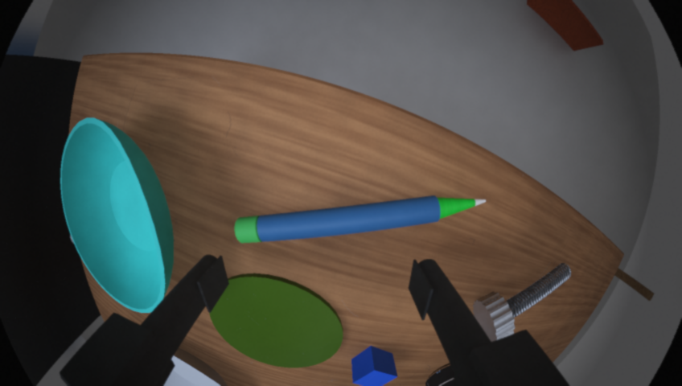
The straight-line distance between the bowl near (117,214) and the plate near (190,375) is 20.6 cm.
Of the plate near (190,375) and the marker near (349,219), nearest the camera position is the marker.
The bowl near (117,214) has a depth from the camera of 11.1 cm.
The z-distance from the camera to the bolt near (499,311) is 10.5 cm.
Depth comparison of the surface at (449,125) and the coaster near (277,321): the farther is the surface at (449,125).
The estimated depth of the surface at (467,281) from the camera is 12.9 cm.
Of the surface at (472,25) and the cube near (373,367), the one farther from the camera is the surface at (472,25).
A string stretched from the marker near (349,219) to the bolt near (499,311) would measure 11.7 cm.
